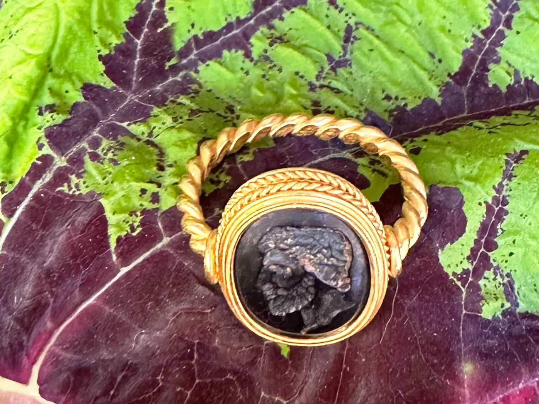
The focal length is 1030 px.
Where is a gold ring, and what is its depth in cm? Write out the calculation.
Pixel: (302, 234)
Endpoints: (179, 183), (397, 274)
Size in the image = √((397 - 179)² + (274 - 183)²) = 236 px
Actual size ≈ 2.2 cm
Distance from the camera = focal length × actual size / size in the image = 1030 × 2.2 / 236 = 9.6 cm
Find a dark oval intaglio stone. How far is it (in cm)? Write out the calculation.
Pixel: (302, 271)
Endpoints: (235, 250), (366, 294)
Size in the image = √((366 - 235)² + (294 - 250)²) = 138 px
Actual size ≈ 1.3 cm
Distance from the camera = focal length × actual size / size in the image = 1030 × 1.3 / 138 = 9.7 cm
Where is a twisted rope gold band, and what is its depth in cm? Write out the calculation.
Pixel: (308, 128)
Endpoints: (188, 163), (423, 183)
Size in the image = √((423 - 188)² + (183 - 163)²) = 236 px
Actual size ≈ 2.3 cm
Distance from the camera = focal length × actual size / size in the image = 1030 × 2.3 / 236 = 10.0 cm
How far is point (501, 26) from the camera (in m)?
0.109
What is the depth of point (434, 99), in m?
0.110
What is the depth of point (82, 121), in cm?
10.3
